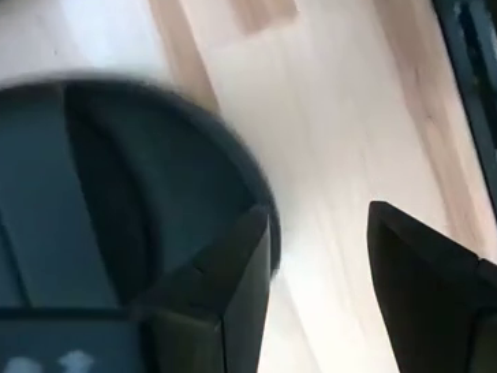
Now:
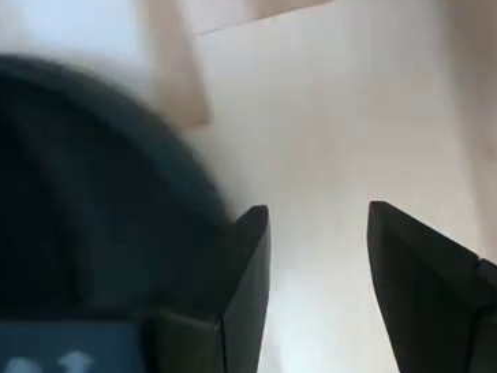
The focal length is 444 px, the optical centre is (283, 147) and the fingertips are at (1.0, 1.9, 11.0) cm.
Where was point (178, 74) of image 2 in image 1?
[197, 80]
